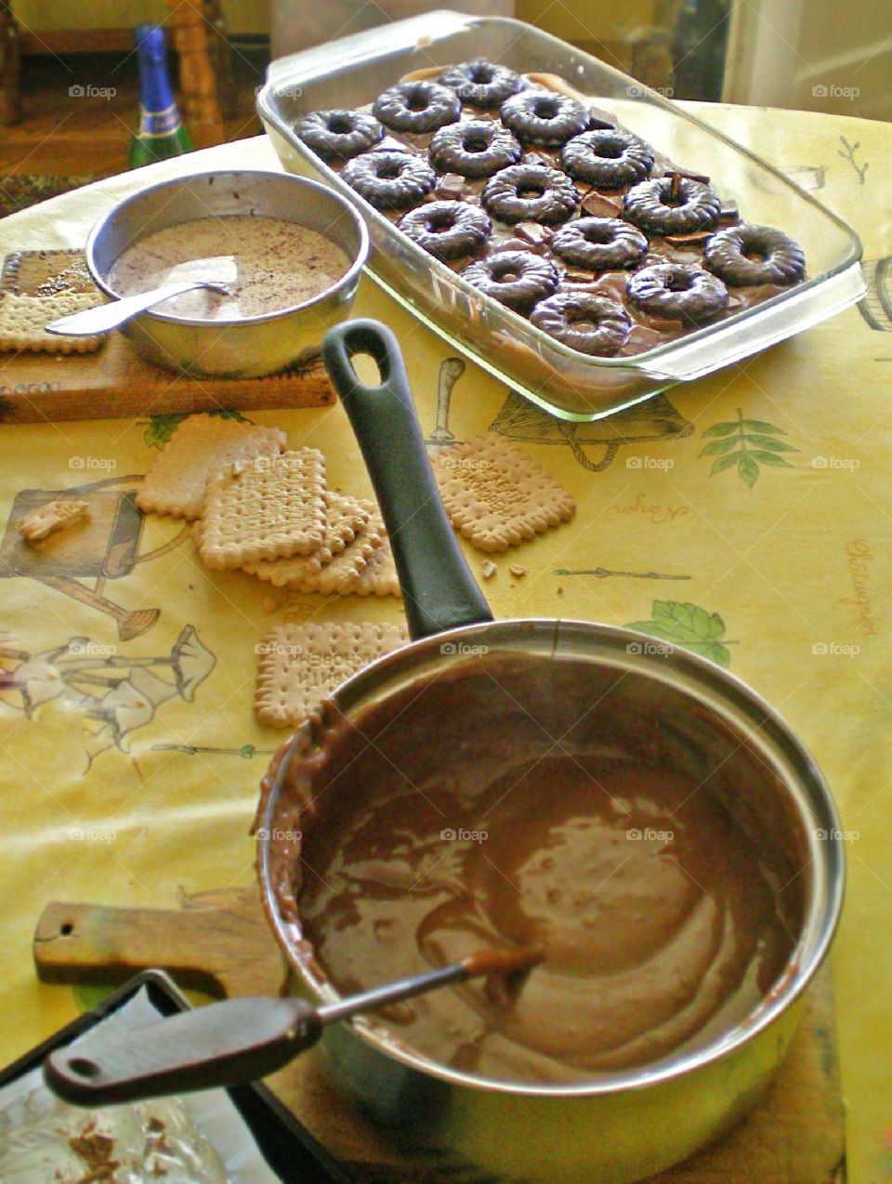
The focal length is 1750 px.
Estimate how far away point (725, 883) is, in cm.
64.6
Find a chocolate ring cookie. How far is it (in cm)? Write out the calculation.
Pixel: (583, 322)
Edges: (533, 309), (628, 334)
Size in pixels = sqrt((628 - 533)**2 + (334 - 309)**2) = 98 px
True size ~ 5.1 cm
Depth = focal length * true size / size in pixels = 1750 * 5.1 / 98 = 91.1 cm
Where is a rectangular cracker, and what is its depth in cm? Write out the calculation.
Pixel: (314, 664)
Edges: (255, 698), (403, 625)
Size in pixels = sqrt((403 - 255)**2 + (698 - 625)**2) = 165 px
True size ~ 7.2 cm
Depth = focal length * true size / size in pixels = 1750 * 7.2 / 165 = 76.4 cm
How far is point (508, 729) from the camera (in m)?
0.684
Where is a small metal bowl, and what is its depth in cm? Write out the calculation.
Pixel: (242, 332)
Edges: (90, 272), (360, 270)
Size in pixels = sqrt((360 - 90)**2 + (272 - 270)**2) = 270 px
True size ~ 13.8 cm
Depth = focal length * true size / size in pixels = 1750 * 13.8 / 270 = 89.4 cm
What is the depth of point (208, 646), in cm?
77.1
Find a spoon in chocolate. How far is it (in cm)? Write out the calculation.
Pixel: (236, 1038)
Edges: (47, 1085), (541, 957)
Size in pixels = sqrt((541 - 47)**2 + (1085 - 957)**2) = 510 px
True size ~ 15.5 cm
Depth = focal length * true size / size in pixels = 1750 * 15.5 / 510 = 53.2 cm
